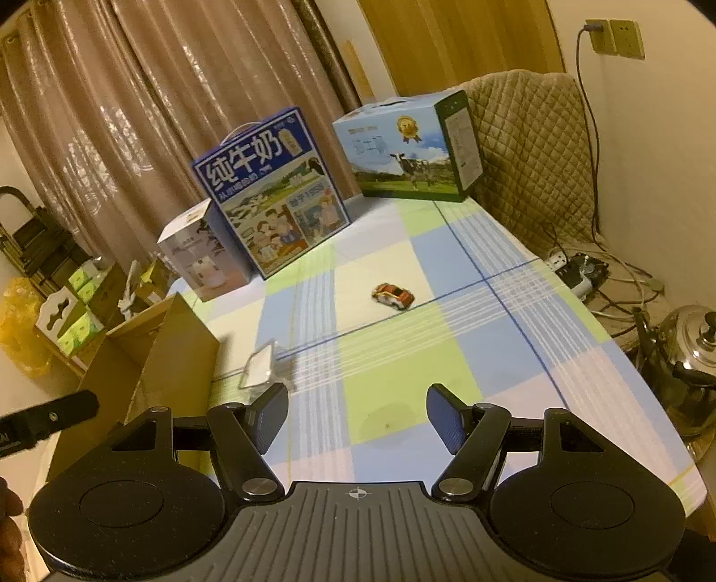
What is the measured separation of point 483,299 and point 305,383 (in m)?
0.26

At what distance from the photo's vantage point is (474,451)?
0.228 ft

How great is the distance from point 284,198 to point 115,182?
1.48 meters

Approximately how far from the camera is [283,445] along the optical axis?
373 mm

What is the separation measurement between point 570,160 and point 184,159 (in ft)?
5.24

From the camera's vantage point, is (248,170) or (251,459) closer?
(251,459)

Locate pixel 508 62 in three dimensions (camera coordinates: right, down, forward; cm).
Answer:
(38.2, -62.5, 61.2)

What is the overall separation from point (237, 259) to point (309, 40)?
3.791ft

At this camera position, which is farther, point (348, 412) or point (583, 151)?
point (583, 151)

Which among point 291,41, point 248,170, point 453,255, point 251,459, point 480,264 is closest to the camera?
point 251,459

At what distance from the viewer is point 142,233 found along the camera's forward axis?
1.59 m

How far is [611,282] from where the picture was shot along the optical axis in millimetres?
695

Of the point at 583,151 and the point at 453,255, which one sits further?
the point at 583,151

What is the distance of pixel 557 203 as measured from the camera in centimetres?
78.5

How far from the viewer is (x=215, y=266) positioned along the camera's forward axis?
25.81 inches

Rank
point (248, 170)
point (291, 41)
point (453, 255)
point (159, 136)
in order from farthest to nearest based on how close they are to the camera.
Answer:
1. point (159, 136)
2. point (291, 41)
3. point (248, 170)
4. point (453, 255)

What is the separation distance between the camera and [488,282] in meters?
0.44

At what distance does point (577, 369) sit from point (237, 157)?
60.9 centimetres

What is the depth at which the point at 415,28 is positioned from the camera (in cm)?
55.7

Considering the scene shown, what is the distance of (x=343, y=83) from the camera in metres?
1.26

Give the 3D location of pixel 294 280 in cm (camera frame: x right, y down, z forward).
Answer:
(-12.0, -5.5, 63.0)

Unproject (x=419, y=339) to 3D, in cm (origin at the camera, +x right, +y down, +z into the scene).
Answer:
(7.8, 3.7, 41.7)
